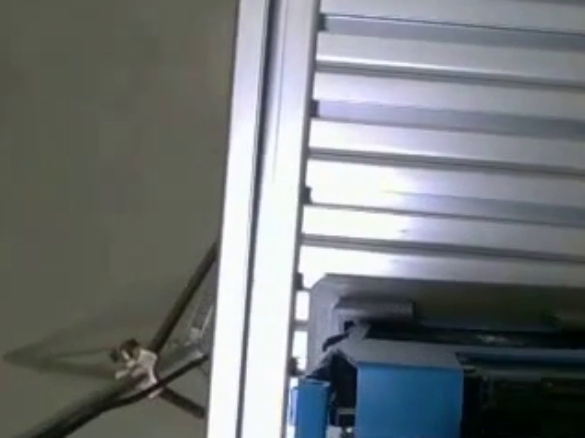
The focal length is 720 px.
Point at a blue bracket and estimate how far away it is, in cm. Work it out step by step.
Pixel: (405, 402)
Edge pixels: (355, 402), (463, 407)
Span in pixels = sqrt((463 - 355)^2 + (407 - 402)^2) = 108 px
True span ≈ 2.6 cm
Distance from the camera = focal length * true span / span in pixels = 720 * 2.6 / 108 = 17.3 cm
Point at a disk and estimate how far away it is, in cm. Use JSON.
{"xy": [578, 402], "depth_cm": 18.0}
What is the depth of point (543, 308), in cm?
33.2
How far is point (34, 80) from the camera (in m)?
1.138
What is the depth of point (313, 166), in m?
0.334
